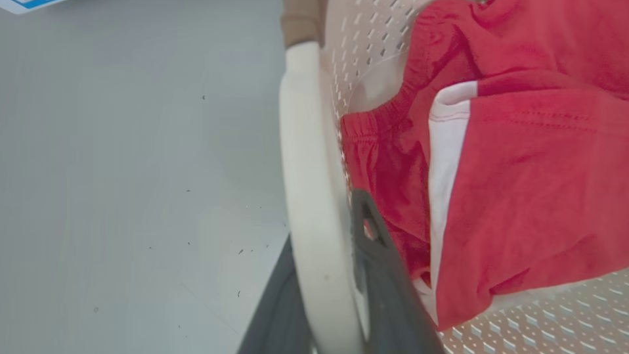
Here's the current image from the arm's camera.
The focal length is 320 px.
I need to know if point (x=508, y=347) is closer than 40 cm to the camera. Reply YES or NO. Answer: YES
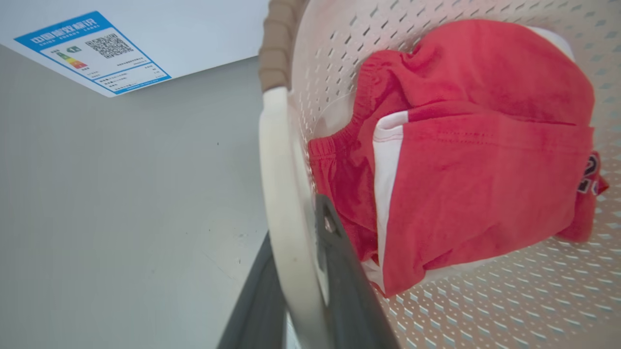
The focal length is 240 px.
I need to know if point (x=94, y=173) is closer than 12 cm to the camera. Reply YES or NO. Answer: NO
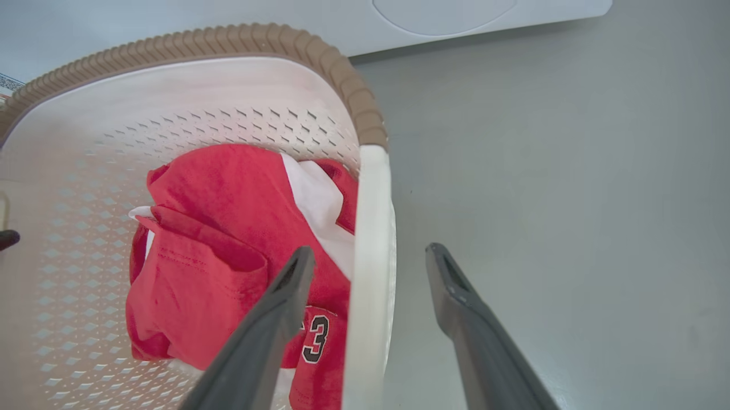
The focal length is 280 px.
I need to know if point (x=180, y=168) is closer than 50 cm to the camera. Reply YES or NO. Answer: YES
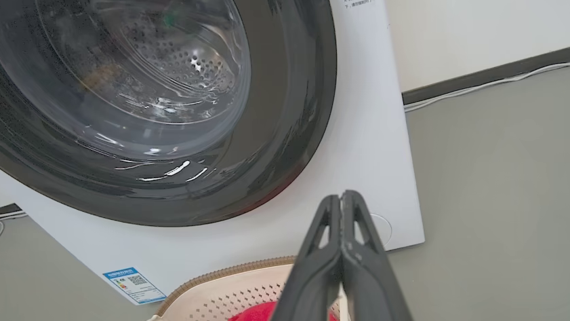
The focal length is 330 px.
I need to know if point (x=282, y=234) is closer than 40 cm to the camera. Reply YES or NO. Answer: NO
